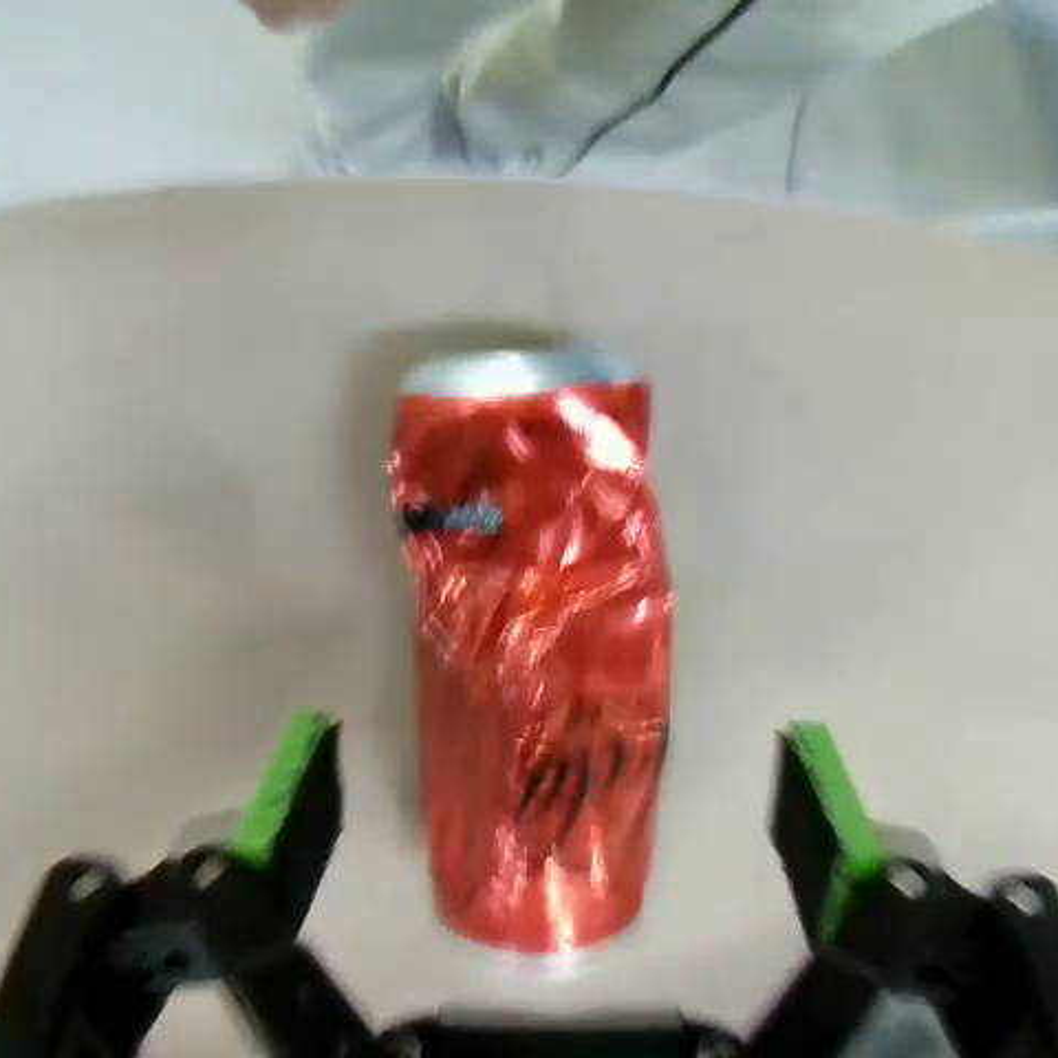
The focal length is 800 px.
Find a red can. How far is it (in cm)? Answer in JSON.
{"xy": [519, 479], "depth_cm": 14.2}
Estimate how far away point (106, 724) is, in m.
0.170
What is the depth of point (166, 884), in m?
0.093
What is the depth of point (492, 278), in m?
0.177
